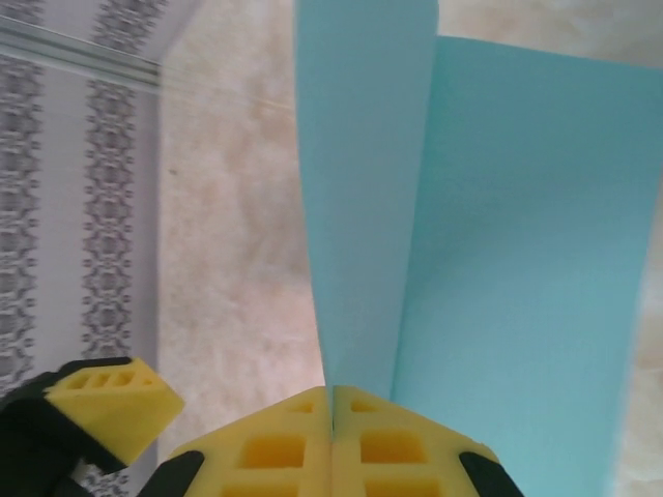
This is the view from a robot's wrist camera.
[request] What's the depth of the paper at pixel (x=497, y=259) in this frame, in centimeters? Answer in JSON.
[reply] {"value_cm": 19.3}
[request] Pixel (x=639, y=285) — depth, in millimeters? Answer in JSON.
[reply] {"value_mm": 160}
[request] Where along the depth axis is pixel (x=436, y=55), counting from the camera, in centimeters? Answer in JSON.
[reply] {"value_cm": 21.8}
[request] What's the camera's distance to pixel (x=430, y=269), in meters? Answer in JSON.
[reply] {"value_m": 0.210}
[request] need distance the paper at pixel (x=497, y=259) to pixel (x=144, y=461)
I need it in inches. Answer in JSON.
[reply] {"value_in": 27.7}
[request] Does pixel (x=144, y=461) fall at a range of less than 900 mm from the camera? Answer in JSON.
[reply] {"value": true}
